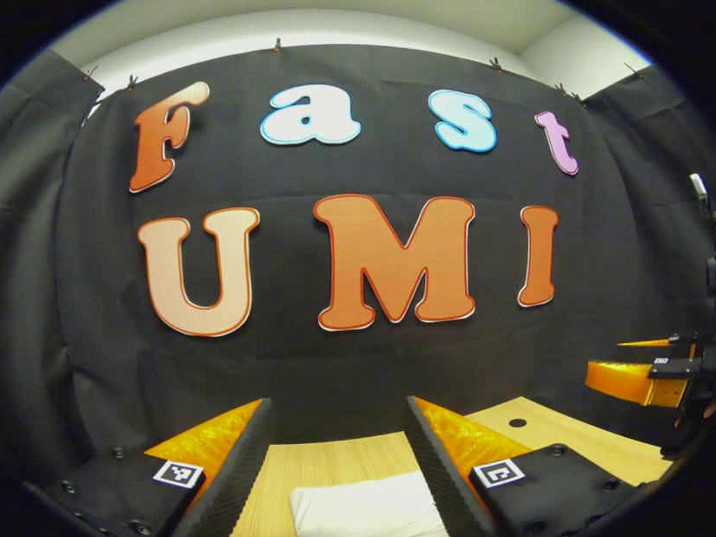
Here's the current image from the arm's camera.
> Need depth of the spot at (161, 245) from the camera. I need it in cm. Reply in plain English.
The spot at (161, 245) is at a depth of 36.4 centimeters.
> distance from camera to the spot at (305, 255) (cm)? Reply in plain English.
Looking through the camera, the spot at (305, 255) is about 39.6 centimeters away.
> Determine whether the spot at (447, 395) is positioned farther from the camera than the table at (339, 460). (yes/no)
yes
> distance the table at (339, 460) and the spot at (305, 255)
I need it in cm. Reply in plain English.
The direct distance between the table at (339, 460) and the spot at (305, 255) works out to 37.7 centimeters.
